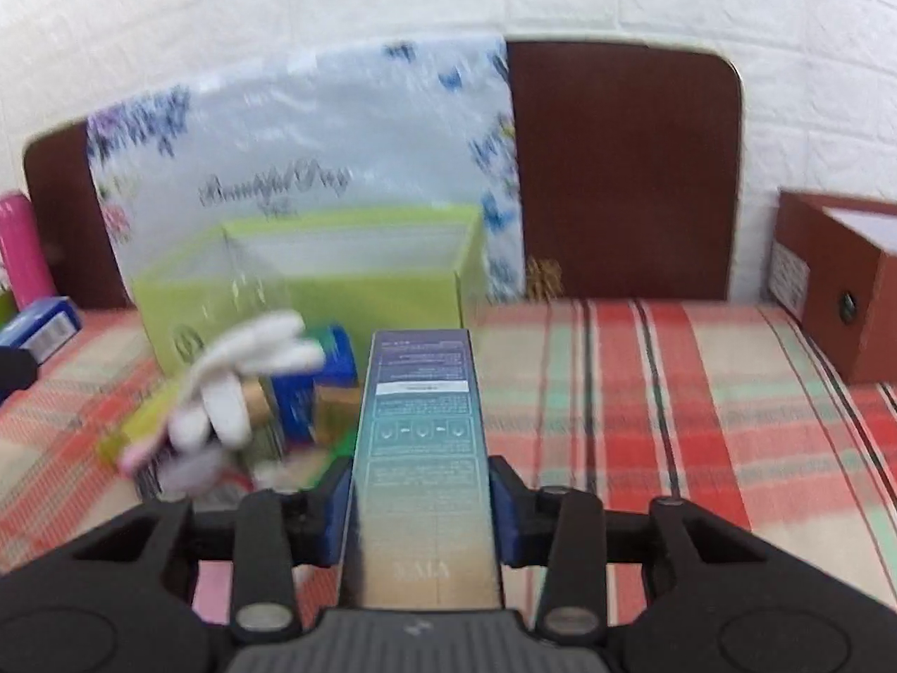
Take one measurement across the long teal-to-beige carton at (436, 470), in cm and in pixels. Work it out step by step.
True size ≈ 3.2 cm
Edges: (354, 470), (487, 470)
Apparent size = 487 - 354 = 133 px
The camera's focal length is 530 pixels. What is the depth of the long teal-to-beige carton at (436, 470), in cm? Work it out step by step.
Depth = focal length × true size / apparent size = 530 × 3.2 / 133 = 12.8 cm
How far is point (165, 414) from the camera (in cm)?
29.1
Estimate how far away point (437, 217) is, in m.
0.47
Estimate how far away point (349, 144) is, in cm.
45.8
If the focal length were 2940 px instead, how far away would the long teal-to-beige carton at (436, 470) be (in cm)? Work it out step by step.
Depth = focal length × true size / apparent size = 2940 × 3.2 / 133 = 70.7 cm
